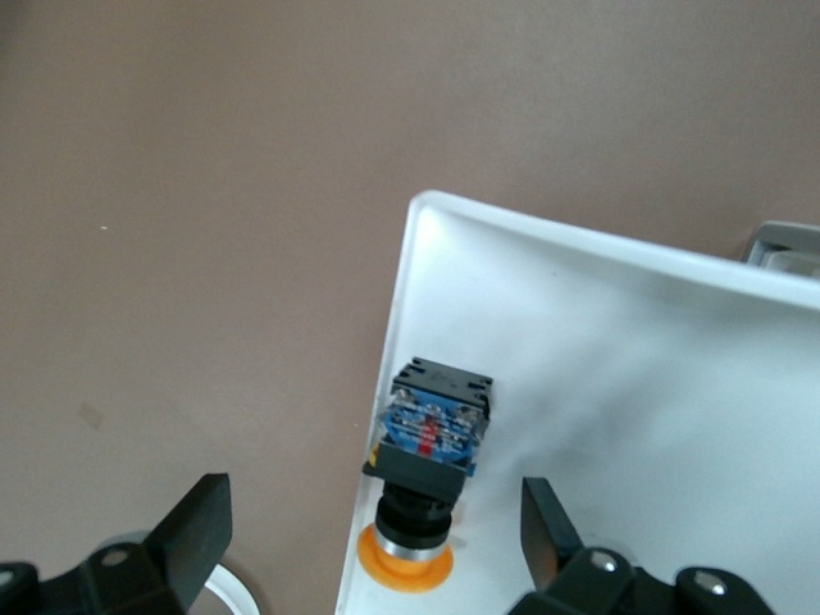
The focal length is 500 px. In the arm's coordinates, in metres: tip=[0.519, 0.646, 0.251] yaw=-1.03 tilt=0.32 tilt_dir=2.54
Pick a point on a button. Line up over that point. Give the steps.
Button: at (426, 481)
Where the gripper would land: (392, 468)
Gap right in the image ~ 0.011 m
Gap up in the image ~ -0.002 m
Image right, in the arm's axes = (cos(yaw), sin(yaw)) = (cos(-1.03), sin(-1.03)) = (0.515, -0.857)
Image up, in the arm's axes = (-sin(yaw), cos(yaw)) = (0.857, 0.515)
Move = gap right * image right + gap up * image up = 0.011 * (0.515, -0.857) + (-0.002) * (0.857, 0.515) = (0.004, -0.010) m
Target = tip + move = (0.519, 0.646) + (0.004, -0.010) = (0.523, 0.636) m
Length of the move = sqrt(0.004**2 + (-0.010)**2) = 0.011 m
Already lined up (within 0.02 m)? 0.011 < 0.02, so yes
